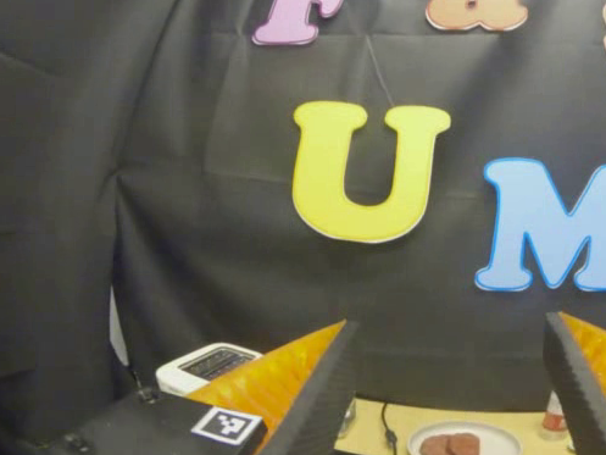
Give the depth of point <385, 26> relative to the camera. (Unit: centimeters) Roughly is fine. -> 86
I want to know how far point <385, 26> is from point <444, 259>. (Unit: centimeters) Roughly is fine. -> 68
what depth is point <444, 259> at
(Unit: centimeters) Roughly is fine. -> 78
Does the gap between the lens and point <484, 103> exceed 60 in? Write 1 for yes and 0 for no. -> 0
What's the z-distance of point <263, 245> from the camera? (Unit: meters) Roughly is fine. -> 0.93
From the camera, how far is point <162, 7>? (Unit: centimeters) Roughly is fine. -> 111
